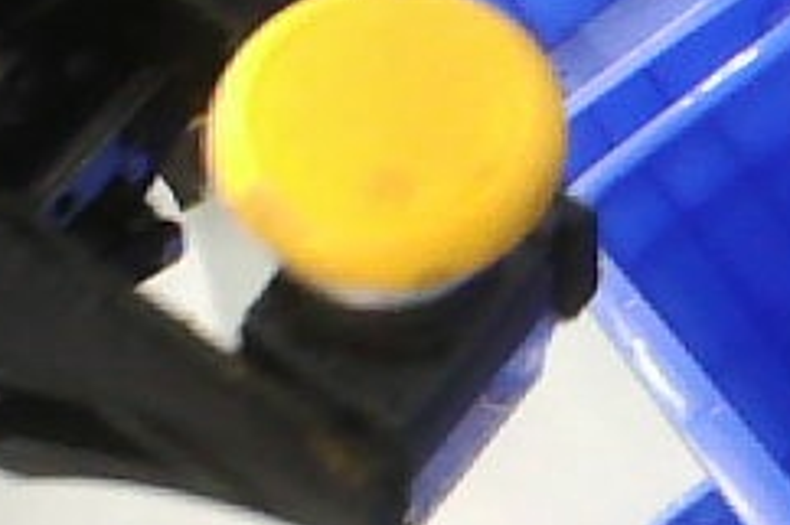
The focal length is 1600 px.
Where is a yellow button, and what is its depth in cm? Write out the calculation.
Location: (390, 119)
Edge pixels: (274, 250), (508, 17)
Apparent size = sqrt((508 - 274)^2 + (250 - 17)^2) = 330 px
True size: about 3.6 cm
Depth = focal length * true size / apparent size = 1600 * 3.6 / 330 = 17.5 cm
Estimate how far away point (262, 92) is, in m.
0.17
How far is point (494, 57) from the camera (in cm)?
17.4
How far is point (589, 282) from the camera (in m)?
0.23
